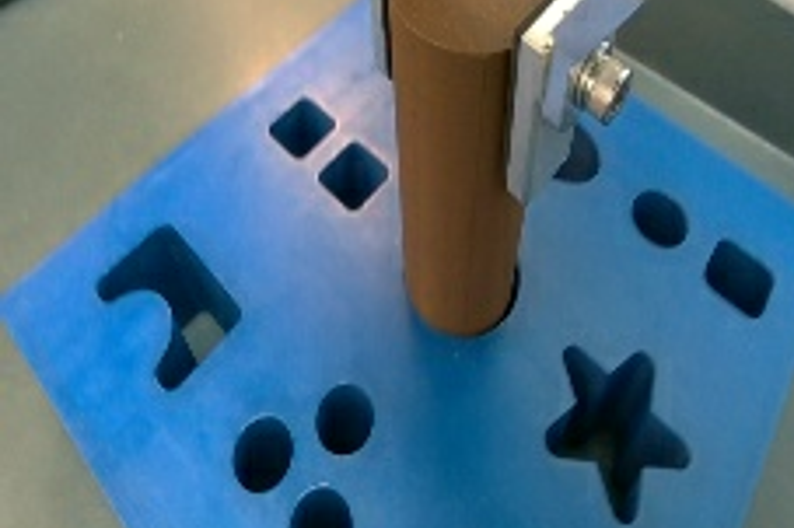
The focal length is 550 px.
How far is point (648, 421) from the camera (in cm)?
18.4
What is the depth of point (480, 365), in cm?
18.7
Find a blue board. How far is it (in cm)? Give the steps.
Pixel: (236, 347)
Opposite edges: (54, 253), (749, 490)
Size in pixels = sqrt((749 - 54)**2 + (490 - 253)**2) = 734 px
Physical size ~ 25.1 cm
Distance = focal length * physical size / size in pixels = 550 * 25.1 / 734 = 18.8 cm
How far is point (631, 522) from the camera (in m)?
0.165
